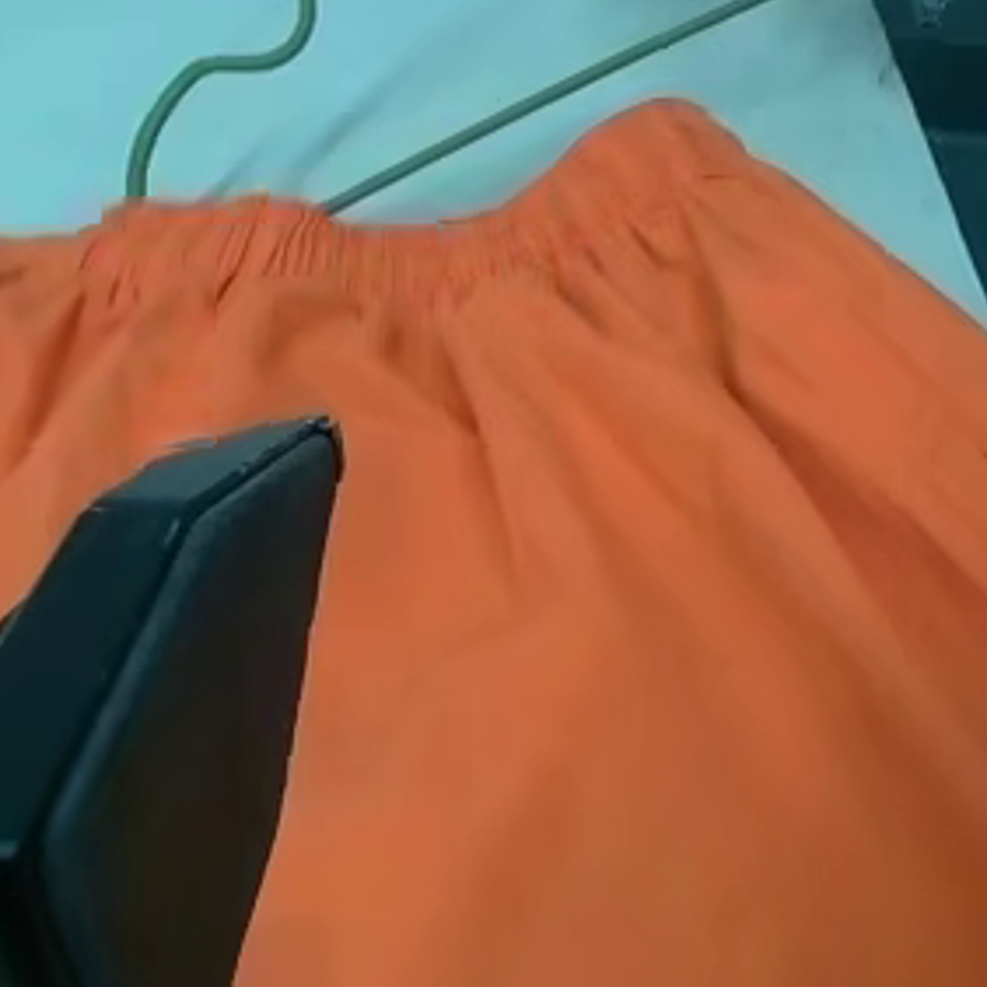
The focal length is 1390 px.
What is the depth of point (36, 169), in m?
0.418
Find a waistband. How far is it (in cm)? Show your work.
Location: (656, 148)
Opposite edges: (107, 282), (749, 158)
Apparent span = √((749 − 107)² + (282 − 158)²) = 654 px
Real span ≈ 16.4 cm
Distance = focal length × real span / apparent span = 1390 × 16.4 / 654 = 34.9 cm
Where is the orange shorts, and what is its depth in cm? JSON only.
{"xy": [806, 761], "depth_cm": 24.2}
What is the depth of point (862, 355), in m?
0.285
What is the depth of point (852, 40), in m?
0.414
